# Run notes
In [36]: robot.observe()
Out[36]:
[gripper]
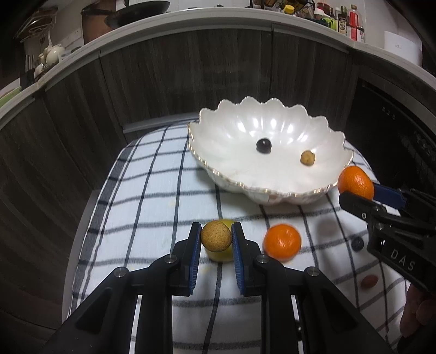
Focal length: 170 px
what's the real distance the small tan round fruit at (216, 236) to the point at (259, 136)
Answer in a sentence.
It comes to 29.3cm.
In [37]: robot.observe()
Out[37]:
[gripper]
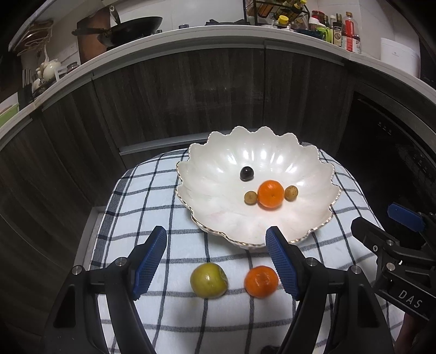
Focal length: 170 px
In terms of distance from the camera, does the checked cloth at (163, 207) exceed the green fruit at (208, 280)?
Yep
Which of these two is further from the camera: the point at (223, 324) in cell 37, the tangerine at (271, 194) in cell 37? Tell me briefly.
The tangerine at (271, 194) in cell 37.
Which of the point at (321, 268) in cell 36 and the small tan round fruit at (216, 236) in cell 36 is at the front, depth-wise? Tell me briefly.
the small tan round fruit at (216, 236) in cell 36
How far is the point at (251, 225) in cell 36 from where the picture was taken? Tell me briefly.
Maybe 21.4cm.
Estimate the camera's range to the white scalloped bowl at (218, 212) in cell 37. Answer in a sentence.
I'd say 28.1cm.
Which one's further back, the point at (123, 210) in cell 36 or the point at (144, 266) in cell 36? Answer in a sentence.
That's the point at (123, 210) in cell 36.
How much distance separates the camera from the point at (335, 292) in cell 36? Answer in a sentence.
It's 4.7cm away.
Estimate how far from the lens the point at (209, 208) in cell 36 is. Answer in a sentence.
That's 23.5cm.
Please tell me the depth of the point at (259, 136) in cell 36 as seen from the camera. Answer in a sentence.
I'd estimate 34.5cm.
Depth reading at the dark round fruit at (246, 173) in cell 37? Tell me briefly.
About 32.2cm.
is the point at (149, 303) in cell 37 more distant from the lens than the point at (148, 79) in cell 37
Nope
